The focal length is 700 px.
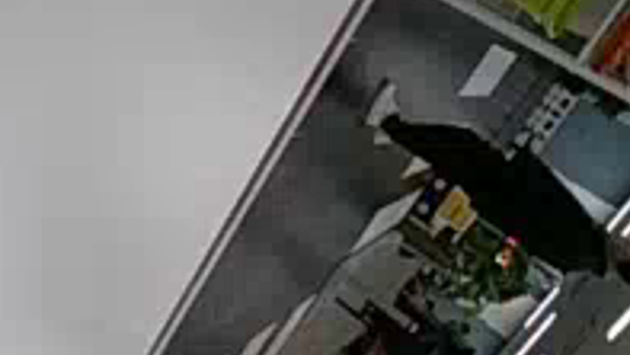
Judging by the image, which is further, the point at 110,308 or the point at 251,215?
the point at 251,215

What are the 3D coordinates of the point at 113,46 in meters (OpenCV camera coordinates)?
(-0.095, -0.062, 0.317)

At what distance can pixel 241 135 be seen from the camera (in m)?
0.519

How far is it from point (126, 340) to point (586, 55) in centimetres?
106.6

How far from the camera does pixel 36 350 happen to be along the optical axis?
0.444 meters

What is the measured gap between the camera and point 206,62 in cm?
40.4

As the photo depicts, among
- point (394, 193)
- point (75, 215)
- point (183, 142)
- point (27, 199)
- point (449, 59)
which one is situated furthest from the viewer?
point (394, 193)

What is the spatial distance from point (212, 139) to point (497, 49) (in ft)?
20.768

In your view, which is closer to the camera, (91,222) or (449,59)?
(91,222)

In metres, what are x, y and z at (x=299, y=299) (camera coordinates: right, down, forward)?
(-0.164, 1.058, 6.070)

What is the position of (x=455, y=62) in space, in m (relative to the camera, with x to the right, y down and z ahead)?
(1.015, -0.858, 5.398)

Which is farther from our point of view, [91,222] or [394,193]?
[394,193]

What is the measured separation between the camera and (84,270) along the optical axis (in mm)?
432

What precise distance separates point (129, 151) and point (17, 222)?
0.260 feet

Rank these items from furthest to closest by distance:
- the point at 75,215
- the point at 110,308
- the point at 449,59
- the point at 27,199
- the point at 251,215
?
1. the point at 449,59
2. the point at 251,215
3. the point at 110,308
4. the point at 75,215
5. the point at 27,199

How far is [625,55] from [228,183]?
1023 millimetres

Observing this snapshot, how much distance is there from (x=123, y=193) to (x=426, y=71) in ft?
14.934

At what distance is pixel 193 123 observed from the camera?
0.436 metres

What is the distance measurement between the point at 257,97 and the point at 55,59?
0.742 feet

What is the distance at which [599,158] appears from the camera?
11.050m

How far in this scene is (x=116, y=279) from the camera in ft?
1.591

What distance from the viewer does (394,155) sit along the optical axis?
18.718ft

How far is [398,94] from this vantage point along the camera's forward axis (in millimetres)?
4575
